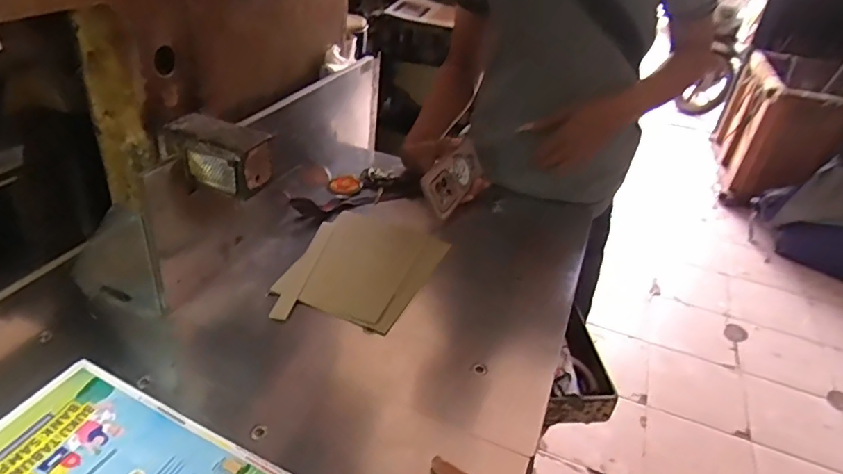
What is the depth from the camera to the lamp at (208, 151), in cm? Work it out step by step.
Edge pixels: (158, 139), (271, 172)
Actual size parallel to the image plane ≈ 13.1 cm
Size in the image = √((271 − 158)² + (172 − 139)²) = 118 px
Focal length ≈ 550 px
Distance = focal length × actual size ÷ size in the image = 550 × 13.1 ÷ 118 = 61.1 cm
